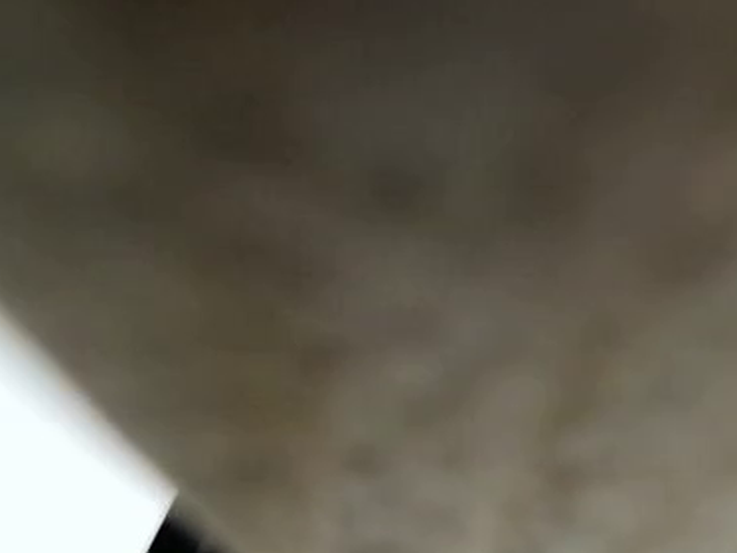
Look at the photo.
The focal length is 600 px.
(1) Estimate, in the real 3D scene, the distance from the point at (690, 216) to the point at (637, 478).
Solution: 0.9 inches
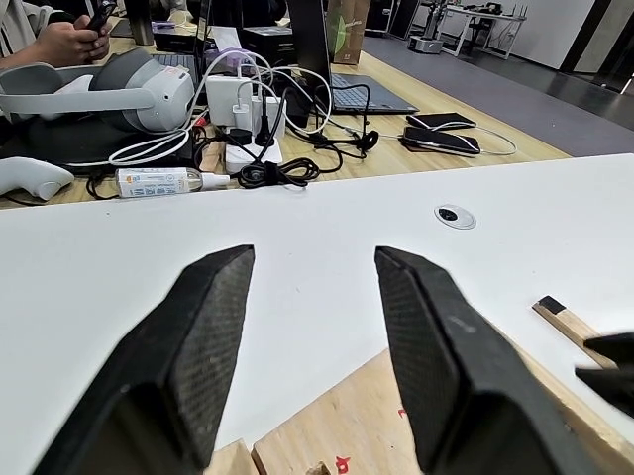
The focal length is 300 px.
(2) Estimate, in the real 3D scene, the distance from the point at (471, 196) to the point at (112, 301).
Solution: 20.1 inches
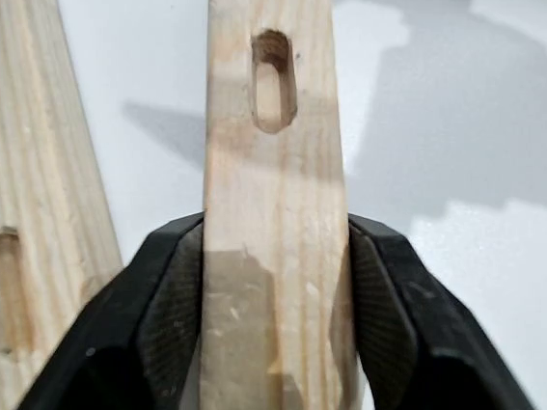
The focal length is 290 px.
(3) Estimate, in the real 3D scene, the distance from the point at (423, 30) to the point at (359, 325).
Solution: 5.0 inches
